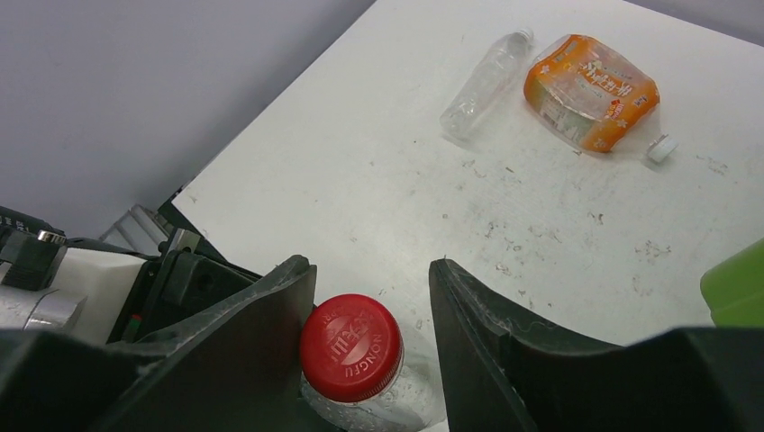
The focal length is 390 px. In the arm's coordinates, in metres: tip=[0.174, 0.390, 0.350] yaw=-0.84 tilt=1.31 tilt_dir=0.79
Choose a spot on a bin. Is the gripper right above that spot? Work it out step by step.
Bin: at (734, 293)
Spot straight below the gripper: (437, 351)
Gap right in the image ≈ 0.293 m
Gap up in the image ≈ 0.041 m
Image right, in the arm's axes = (cos(yaw), sin(yaw)) = (cos(-0.84), sin(-0.84)) = (0.667, -0.745)
Image up, in the arm's axes = (-sin(yaw), cos(yaw)) = (0.745, 0.667)
Move = gap right * image right + gap up * image up = 0.293 * (0.667, -0.745) + 0.041 * (0.745, 0.667) = (0.226, -0.191) m
New position = tip + move = (0.174, 0.390) + (0.226, -0.191) = (0.400, 0.199) m
Length of the move = sqrt(0.226^2 + (-0.191)^2) = 0.296 m
Lined up (within 0.02 m)? 0.296 >= 0.02, so no
